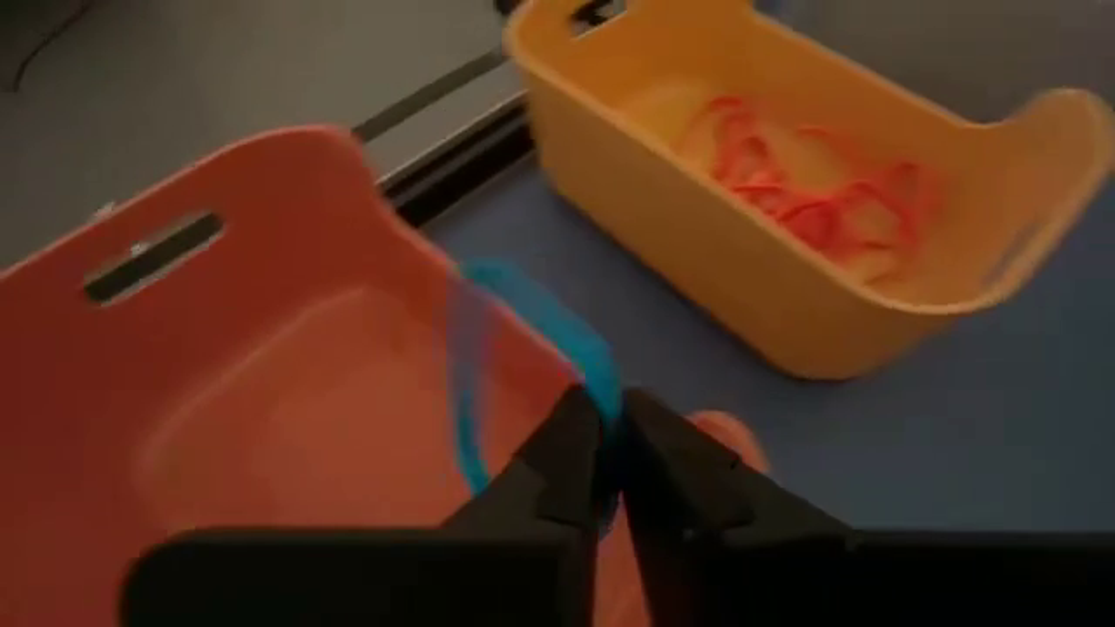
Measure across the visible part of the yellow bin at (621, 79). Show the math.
Actual span ≈ 18.6 cm
Opposite edges: (531, 123), (1041, 260)
Apparent span = √((1041 - 531)² + (260 - 123)²) = 528 px
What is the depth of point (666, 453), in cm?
7.7
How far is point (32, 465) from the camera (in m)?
0.171
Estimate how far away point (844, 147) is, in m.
0.279
